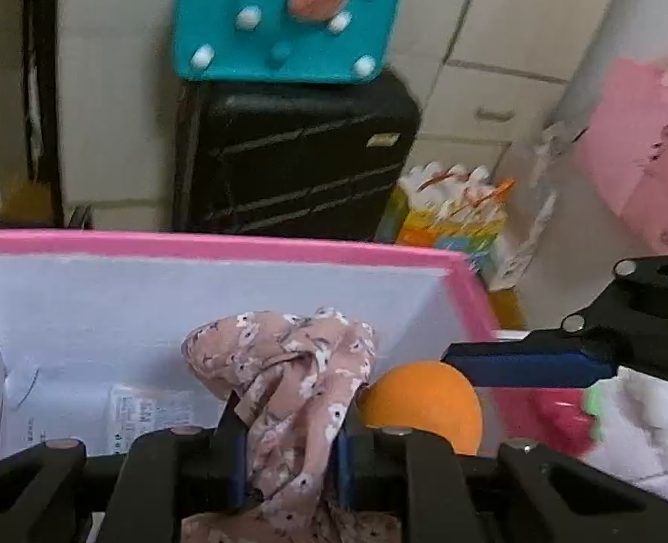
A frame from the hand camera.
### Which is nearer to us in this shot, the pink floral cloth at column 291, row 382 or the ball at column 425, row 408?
the pink floral cloth

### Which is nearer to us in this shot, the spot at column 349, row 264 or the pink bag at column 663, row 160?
the spot at column 349, row 264

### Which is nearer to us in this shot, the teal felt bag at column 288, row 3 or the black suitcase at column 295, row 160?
the teal felt bag

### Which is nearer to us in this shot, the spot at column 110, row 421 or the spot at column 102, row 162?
the spot at column 110, row 421

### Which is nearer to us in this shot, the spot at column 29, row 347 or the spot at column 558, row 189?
the spot at column 29, row 347

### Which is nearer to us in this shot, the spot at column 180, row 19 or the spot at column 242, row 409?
the spot at column 242, row 409

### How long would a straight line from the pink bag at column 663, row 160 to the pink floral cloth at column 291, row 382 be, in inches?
38.2 in

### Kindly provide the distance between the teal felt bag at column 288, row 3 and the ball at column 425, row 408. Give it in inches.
24.8 in

